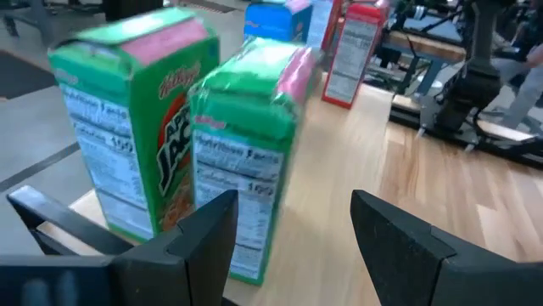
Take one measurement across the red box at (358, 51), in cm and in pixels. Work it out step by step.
True span ≈ 4.1 cm
Edges: (338, 45), (371, 56)
Span in the image = sqrt((371 - 338)^2 + (56 - 45)^2) = 35 px
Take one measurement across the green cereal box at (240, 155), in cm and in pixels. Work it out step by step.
True span ≈ 3.7 cm
Edges: (192, 143), (286, 167)
Span in the image = sqrt((286 - 192)^2 + (167 - 143)^2) = 97 px
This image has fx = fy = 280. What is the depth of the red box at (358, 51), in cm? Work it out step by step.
Distance from the camera = focal length * true span / span in the image = 280 * 4.1 / 35 = 32.8 cm
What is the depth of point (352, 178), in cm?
25.7
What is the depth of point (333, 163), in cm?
27.1
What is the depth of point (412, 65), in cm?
253.4
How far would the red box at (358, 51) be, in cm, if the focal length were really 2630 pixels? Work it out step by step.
Distance from the camera = focal length * true span / span in the image = 2630 * 4.1 / 35 = 308.1 cm
